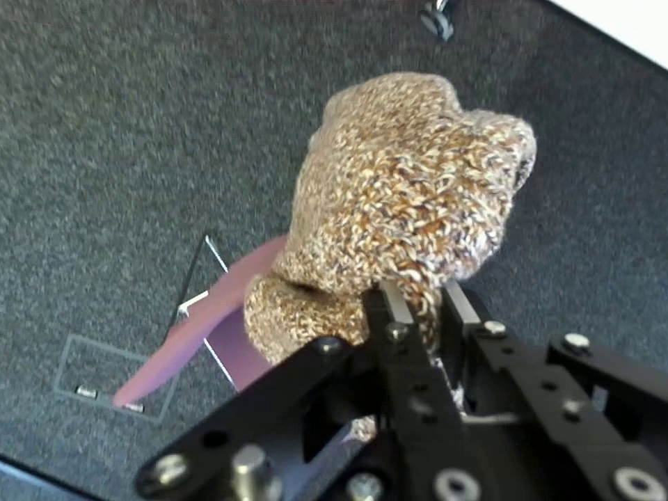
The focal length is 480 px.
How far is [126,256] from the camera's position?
1.317 m

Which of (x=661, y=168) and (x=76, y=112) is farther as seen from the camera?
(x=661, y=168)

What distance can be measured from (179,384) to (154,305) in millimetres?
275

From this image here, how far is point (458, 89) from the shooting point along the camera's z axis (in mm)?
1239

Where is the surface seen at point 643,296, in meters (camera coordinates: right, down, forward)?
(0.953, 0.143, 1.488)

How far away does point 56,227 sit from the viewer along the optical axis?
127.3cm

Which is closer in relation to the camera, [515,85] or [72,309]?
[515,85]

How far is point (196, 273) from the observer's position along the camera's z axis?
1.349 metres

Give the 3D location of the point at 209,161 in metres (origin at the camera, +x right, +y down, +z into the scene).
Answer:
(-0.327, -0.236, 1.247)

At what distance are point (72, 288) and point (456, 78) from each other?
3.916 ft

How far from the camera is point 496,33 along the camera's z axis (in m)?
1.198

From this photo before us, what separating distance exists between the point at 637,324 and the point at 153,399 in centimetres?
153.7

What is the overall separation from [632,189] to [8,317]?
5.963 ft

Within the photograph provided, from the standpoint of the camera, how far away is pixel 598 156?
1.324 meters

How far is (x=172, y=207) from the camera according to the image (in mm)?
1281

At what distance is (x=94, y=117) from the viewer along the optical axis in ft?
3.900

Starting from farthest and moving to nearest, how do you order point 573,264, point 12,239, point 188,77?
point 573,264, point 12,239, point 188,77
